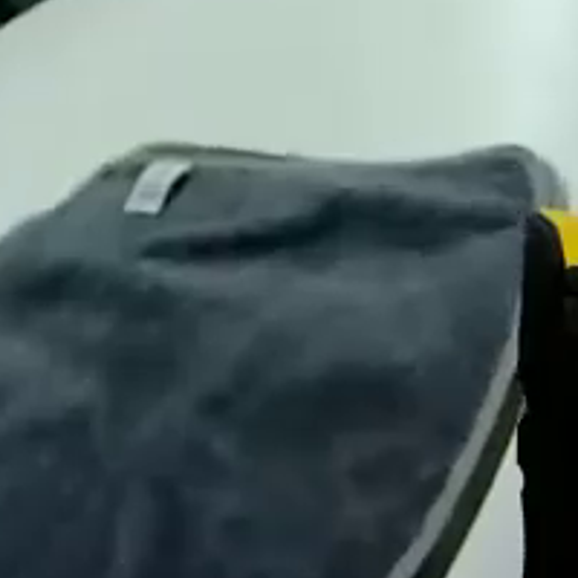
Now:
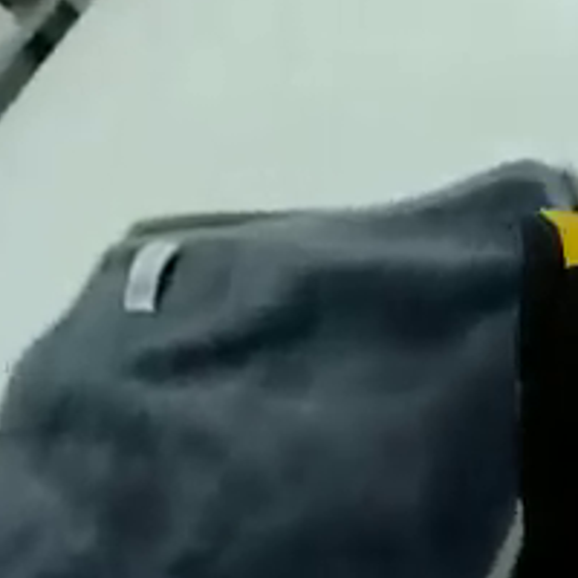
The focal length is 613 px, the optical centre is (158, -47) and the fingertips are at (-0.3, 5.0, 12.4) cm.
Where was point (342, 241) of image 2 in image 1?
[358, 178]
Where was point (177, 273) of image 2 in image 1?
[187, 187]
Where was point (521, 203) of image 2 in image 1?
[509, 171]
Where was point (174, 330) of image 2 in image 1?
[189, 226]
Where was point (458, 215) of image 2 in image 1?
[454, 173]
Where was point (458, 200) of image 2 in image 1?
[454, 165]
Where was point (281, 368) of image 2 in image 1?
[305, 257]
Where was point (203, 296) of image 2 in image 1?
[217, 206]
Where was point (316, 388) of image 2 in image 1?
[336, 274]
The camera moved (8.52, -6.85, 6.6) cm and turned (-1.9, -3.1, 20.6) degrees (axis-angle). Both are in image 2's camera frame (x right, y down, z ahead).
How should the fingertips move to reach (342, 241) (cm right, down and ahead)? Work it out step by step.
Same point in image 1: (358, 178)
Lens distortion: too large to triangulate
Depth by eye ≈ 25.8 cm
Right of the camera ≈ 8.7 cm
Down from the camera ≈ 13.6 cm
From the fingertips = (right, down, depth) - fingertips = (8.7, 13.6, 25.8) - (-0.3, 5.0, 12.4) = (9.0, 8.6, 13.4) cm
Between the fingers? no
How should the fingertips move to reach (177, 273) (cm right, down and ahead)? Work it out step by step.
Same point in image 1: (187, 187)
Lens distortion: too large to triangulate
Depth by eye ≈ 33.7 cm
Right of the camera ≈ 1.2 cm
Down from the camera ≈ 19.4 cm
From the fingertips = (right, down, depth) - fingertips = (1.2, 19.4, 33.7) - (-0.3, 5.0, 12.4) = (1.5, 14.4, 21.3) cm
Between the fingers? no
